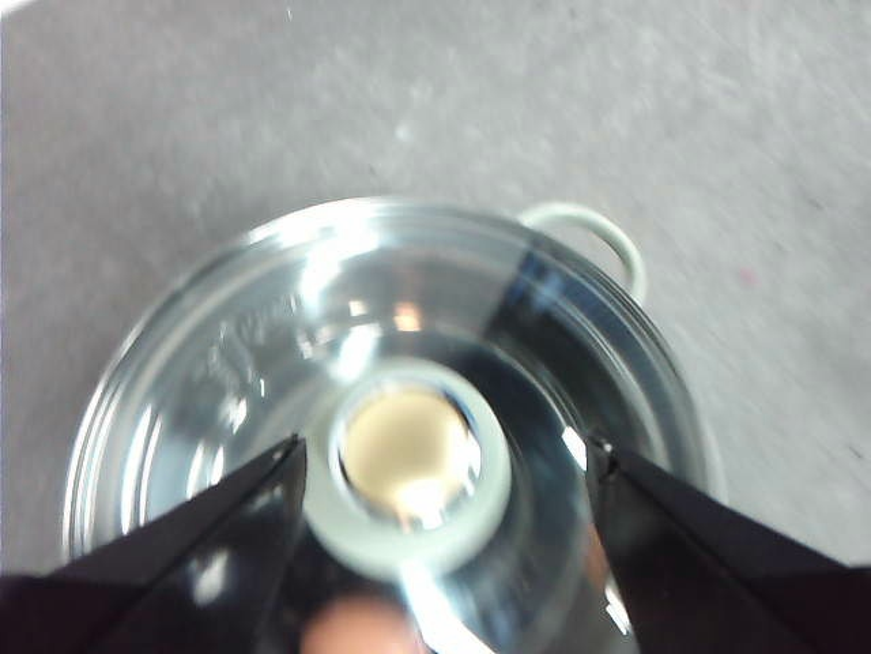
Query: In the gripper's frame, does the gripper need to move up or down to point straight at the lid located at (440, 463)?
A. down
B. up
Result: A.
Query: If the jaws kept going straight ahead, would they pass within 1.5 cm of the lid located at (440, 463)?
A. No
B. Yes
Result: A.
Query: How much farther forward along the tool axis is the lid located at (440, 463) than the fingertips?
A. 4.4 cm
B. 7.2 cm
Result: A.
